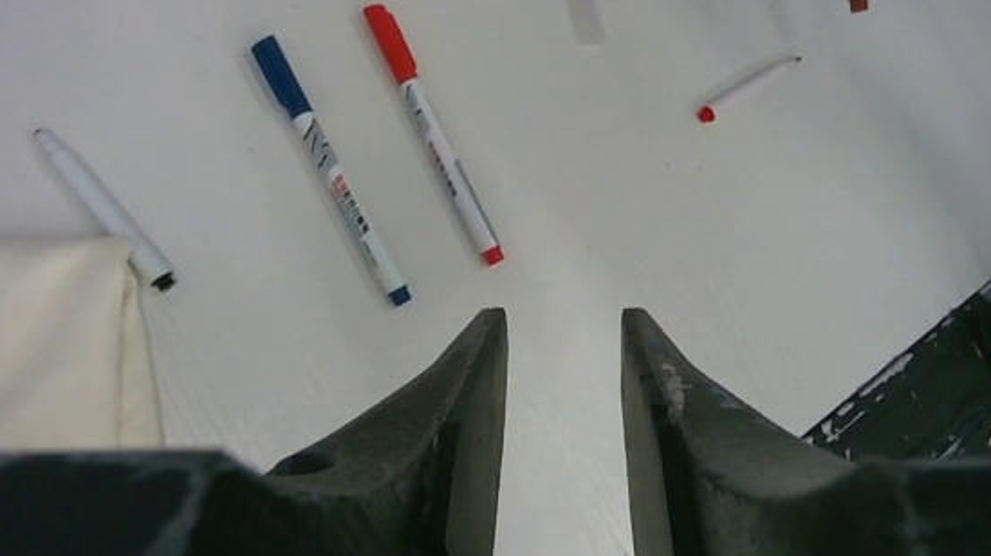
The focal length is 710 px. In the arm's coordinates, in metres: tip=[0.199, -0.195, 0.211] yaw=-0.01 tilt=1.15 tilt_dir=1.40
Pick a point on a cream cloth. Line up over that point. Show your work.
Cream cloth: pixel (69, 383)
Going straight down, the gripper lands at: (422, 366)
Offset right in the image ≈ -0.136 m
Offset up in the image ≈ -0.009 m
Image right, in the arm's axes = (cos(yaw), sin(yaw)) = (cos(-0.01), sin(-0.01)) = (1.000, -0.010)
Image up, in the arm's axes = (-sin(yaw), cos(yaw)) = (0.010, 1.000)
Move = offset right · image right + offset up · image up = -0.136 · (1.000, -0.010) + (-0.009) · (0.010, 1.000) = (-0.136, -0.008) m
Goal = tip + move = (0.199, -0.195) + (-0.136, -0.008) = (0.063, -0.203) m
Distance to move = √((-0.136)² + (-0.008)²) = 0.136 m
Already lined up (within 0.02 m)? 0.136 ≥ 0.02, so no
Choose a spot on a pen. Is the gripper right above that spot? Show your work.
Pen: pixel (269, 58)
Going straight down, the gripper lands at: (422, 366)
Offset right in the image ≈ -0.077 m
Offset up in the image ≈ 0.136 m
Image right, in the arm's axes = (cos(yaw), sin(yaw)) = (cos(-0.01), sin(-0.01)) = (1.000, -0.010)
Image up, in the arm's axes = (-sin(yaw), cos(yaw)) = (0.010, 1.000)
Move = offset right · image right + offset up · image up = -0.077 · (1.000, -0.010) + 0.136 · (0.010, 1.000) = (-0.076, 0.137) m
Goal = tip + move = (0.199, -0.195) + (-0.076, 0.137) = (0.123, -0.058) m
Distance to move = √((-0.076)² + 0.137²) = 0.157 m
Lined up (within 0.02 m)? 0.157 ≥ 0.02, so no
